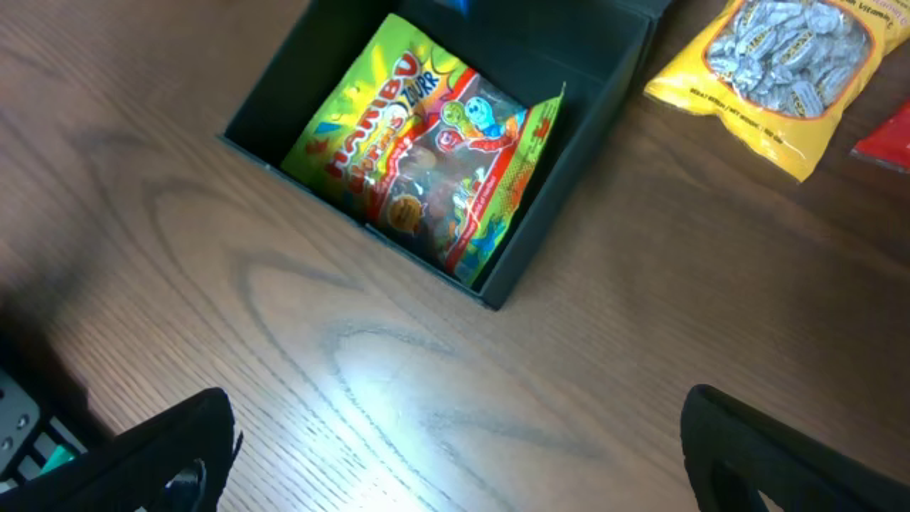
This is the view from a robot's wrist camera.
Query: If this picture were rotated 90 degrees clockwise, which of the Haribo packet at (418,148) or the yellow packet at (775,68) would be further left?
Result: The Haribo packet.
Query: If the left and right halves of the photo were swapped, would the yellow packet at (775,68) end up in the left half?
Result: Yes.
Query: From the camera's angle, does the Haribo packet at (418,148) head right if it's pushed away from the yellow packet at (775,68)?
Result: No.
